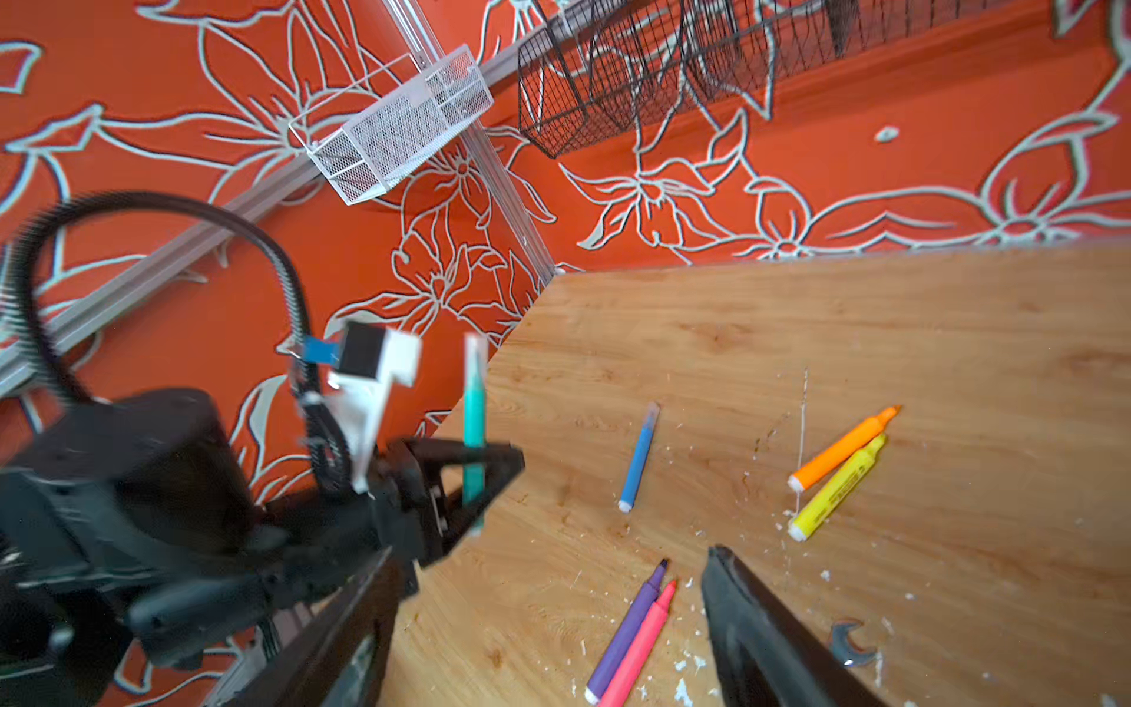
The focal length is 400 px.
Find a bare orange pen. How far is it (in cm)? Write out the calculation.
Pixel: (869, 428)
Edges: (791, 488), (901, 406)
Size in the image = sqrt((901 - 791)^2 + (488 - 406)^2) = 137 px
Actual size ≈ 12.8 cm
Depth = focal length * actual size / size in the image = 400 * 12.8 / 137 = 37.4 cm
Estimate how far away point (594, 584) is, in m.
0.40
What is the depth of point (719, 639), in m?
0.09
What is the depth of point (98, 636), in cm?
18.1
